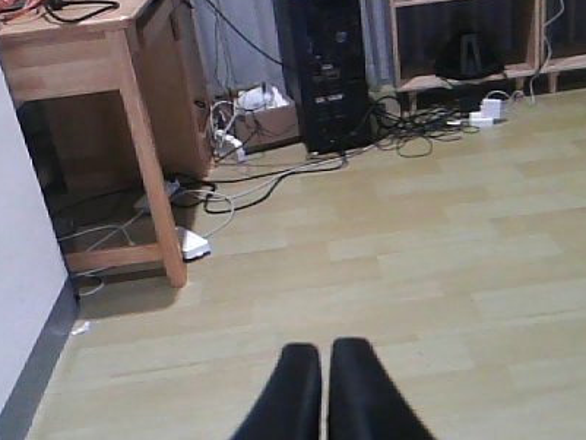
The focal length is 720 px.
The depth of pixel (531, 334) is 157.7 cm.
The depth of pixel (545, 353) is 151.3 cm.
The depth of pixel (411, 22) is 316.5 cm.
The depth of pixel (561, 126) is 264.2 cm.
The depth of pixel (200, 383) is 158.1 cm.
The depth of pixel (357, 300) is 178.8 cm.
